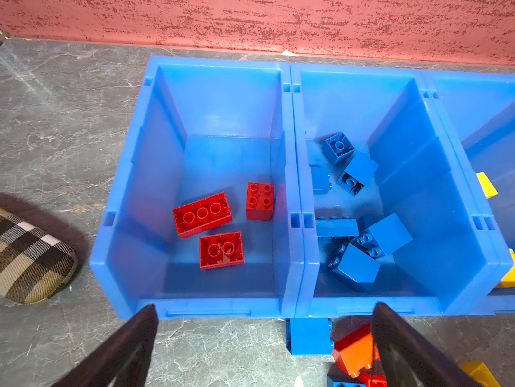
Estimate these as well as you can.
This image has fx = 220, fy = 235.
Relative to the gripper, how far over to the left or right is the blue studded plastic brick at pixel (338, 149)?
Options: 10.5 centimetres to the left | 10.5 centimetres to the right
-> 10.5 centimetres to the right
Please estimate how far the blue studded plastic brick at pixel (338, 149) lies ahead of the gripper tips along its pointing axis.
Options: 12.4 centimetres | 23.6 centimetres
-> 23.6 centimetres
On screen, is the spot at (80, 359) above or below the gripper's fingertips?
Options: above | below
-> below
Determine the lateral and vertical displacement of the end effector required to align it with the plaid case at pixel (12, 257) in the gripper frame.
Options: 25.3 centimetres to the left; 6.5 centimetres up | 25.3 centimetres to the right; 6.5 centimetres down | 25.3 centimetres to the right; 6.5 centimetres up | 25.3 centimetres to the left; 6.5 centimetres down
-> 25.3 centimetres to the left; 6.5 centimetres down
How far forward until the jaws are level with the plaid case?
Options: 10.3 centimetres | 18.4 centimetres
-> 10.3 centimetres
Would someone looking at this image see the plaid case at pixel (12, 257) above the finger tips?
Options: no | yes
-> yes
